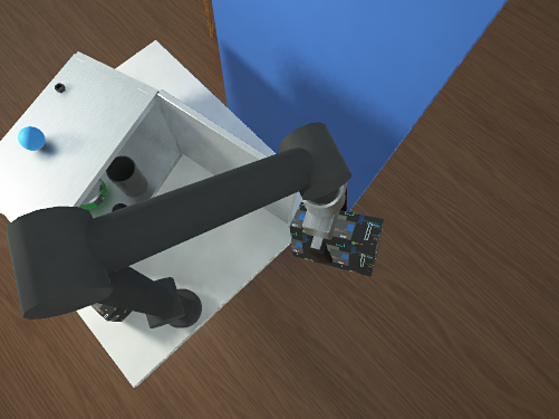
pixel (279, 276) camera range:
70 inches.
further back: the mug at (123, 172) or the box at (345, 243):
The mug.
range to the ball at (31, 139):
24 inches.
